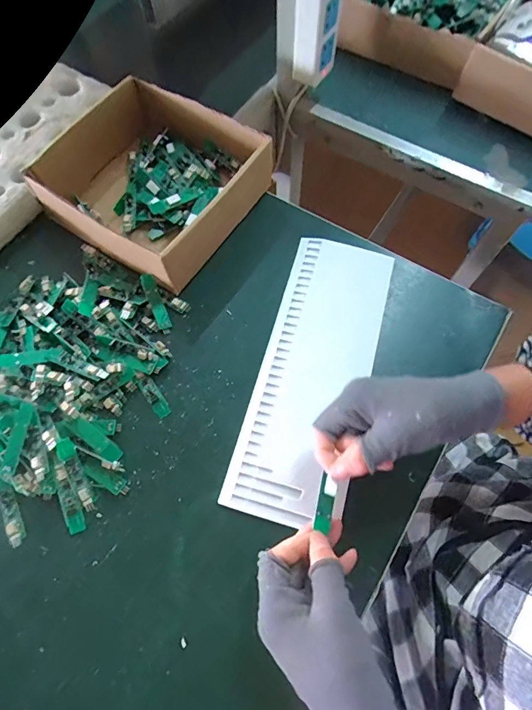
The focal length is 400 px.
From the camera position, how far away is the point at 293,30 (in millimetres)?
483

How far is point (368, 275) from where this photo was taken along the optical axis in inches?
17.70

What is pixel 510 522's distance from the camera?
0.383 m

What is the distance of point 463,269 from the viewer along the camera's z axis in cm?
65.1

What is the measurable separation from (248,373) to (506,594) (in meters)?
0.266

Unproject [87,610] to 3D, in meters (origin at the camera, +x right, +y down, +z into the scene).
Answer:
(-0.150, 0.214, 0.338)

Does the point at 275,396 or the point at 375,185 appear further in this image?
the point at 375,185

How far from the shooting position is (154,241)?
1.569 feet

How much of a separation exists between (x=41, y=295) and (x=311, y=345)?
0.302m

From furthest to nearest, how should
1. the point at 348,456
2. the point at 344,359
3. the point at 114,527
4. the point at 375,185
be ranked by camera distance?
the point at 375,185 > the point at 344,359 > the point at 114,527 > the point at 348,456

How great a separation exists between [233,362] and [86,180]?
12.00 inches

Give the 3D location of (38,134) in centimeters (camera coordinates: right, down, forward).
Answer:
(-28.3, -27.4, 50.2)

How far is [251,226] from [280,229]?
3.5 cm

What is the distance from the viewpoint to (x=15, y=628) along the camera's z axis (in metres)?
0.333

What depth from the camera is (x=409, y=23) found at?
521mm

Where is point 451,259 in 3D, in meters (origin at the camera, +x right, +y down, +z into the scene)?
(0.304, -0.157, 0.660)

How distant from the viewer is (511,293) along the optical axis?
4.285 ft

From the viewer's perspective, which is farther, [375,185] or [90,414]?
[375,185]

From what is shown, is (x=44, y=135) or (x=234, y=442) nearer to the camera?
(x=234, y=442)

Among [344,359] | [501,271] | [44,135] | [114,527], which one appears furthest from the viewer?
[501,271]

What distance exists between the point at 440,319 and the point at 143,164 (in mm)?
403

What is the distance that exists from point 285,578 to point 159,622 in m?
0.119

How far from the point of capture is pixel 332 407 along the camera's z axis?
1.076 ft
